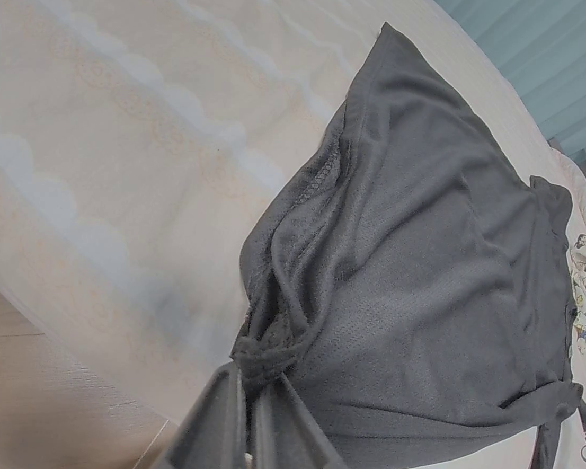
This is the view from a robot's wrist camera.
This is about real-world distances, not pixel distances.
The estimated distance from the point at (x=371, y=139) to the point at (x=124, y=264) is 15.5 cm.
The estimated distance from the point at (x=225, y=154) to the point at (x=269, y=8) is 17.2 cm.
The point at (x=155, y=39) is at a depth of 12.7 cm.
A straight line from the point at (x=435, y=291) to the point at (x=155, y=39) would be 23.0 cm long.
